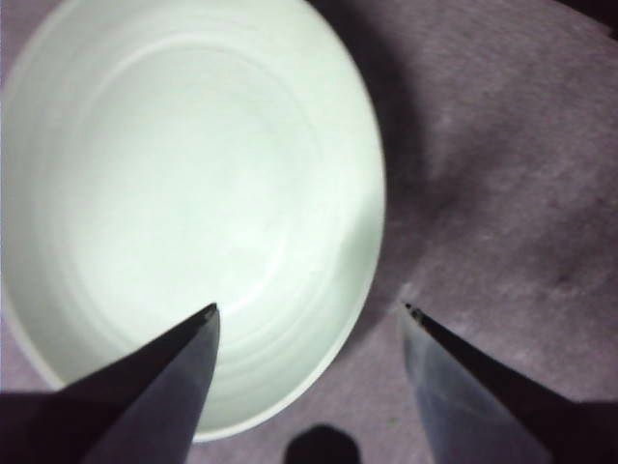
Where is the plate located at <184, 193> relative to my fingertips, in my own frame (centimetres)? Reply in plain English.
About 6.1 cm to the left, 1.5 cm up and 8.2 cm forward.
